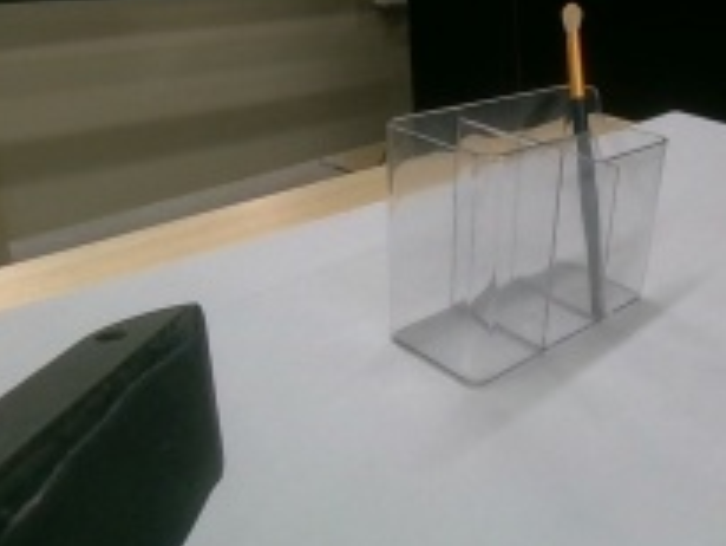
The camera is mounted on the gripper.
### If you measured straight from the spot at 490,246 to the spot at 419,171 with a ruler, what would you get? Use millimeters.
Somewhere around 40 millimeters.

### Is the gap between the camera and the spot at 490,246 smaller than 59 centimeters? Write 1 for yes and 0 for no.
1

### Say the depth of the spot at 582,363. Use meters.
Estimated at 0.329 meters.

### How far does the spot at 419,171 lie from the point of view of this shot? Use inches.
11.8 inches.

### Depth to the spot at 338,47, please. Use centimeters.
That's 184.5 centimeters.

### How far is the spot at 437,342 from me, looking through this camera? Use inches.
I'd say 12.9 inches.

